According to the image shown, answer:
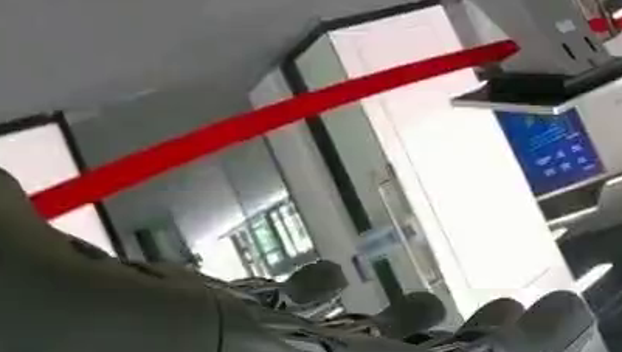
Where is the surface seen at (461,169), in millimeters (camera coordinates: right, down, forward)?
(753, -31, 3280)

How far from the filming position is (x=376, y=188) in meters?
3.333

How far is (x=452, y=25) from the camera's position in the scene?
3.252 m

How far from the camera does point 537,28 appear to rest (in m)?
1.408

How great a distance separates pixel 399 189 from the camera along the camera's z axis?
3.192m

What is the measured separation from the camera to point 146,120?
3270 mm

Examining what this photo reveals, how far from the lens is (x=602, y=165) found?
528.1cm

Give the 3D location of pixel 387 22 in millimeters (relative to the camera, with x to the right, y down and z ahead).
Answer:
(367, -733, 3161)

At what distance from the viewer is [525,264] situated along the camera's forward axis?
3.338 metres

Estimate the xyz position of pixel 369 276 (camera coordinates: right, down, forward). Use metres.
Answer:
(0.327, 0.537, 3.619)

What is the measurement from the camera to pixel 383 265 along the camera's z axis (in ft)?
11.498

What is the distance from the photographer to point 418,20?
3203mm
